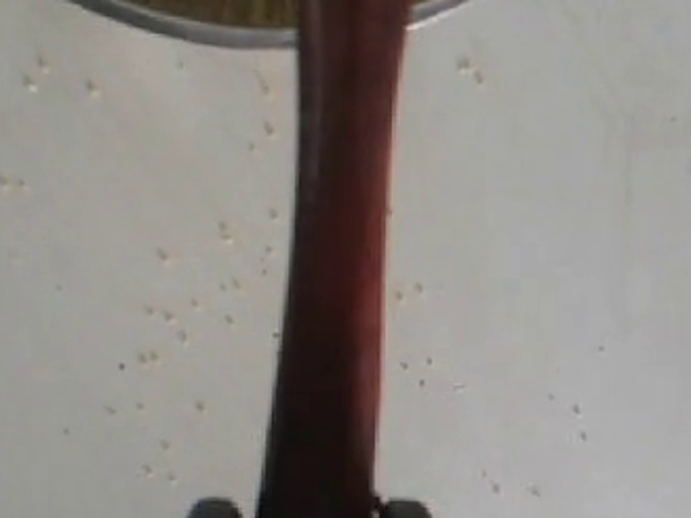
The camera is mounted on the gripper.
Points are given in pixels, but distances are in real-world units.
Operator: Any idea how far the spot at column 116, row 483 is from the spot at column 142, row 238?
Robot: 6.6 cm
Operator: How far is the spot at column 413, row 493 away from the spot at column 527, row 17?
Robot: 12.8 cm
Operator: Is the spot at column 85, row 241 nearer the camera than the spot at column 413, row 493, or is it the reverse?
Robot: the spot at column 85, row 241
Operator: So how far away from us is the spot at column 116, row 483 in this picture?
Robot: 25.6 cm
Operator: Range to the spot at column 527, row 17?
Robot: 23.6 cm
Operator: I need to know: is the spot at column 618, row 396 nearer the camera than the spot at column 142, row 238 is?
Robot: nope
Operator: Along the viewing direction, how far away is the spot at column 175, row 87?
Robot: 22.2 cm
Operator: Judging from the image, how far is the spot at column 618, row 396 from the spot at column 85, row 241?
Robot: 15.0 cm
